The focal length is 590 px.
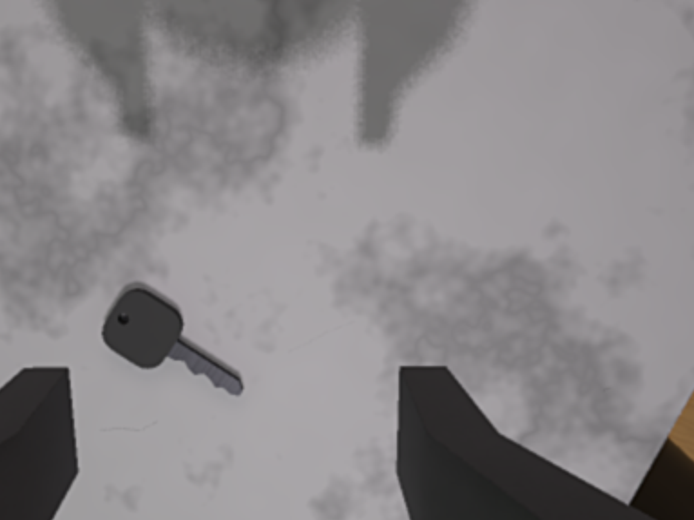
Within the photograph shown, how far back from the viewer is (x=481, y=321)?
0.645 ft

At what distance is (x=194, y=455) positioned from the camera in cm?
20.5

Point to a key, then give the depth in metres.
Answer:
(158, 337), 0.190 metres

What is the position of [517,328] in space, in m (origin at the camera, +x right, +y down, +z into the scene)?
(0.053, 0.021, 0.198)

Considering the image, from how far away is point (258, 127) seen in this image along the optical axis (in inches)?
6.98

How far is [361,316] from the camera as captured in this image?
0.194m

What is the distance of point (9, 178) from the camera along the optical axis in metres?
0.177

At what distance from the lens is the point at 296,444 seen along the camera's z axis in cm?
20.5

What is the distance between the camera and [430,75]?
0.176 metres

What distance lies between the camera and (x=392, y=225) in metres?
0.187
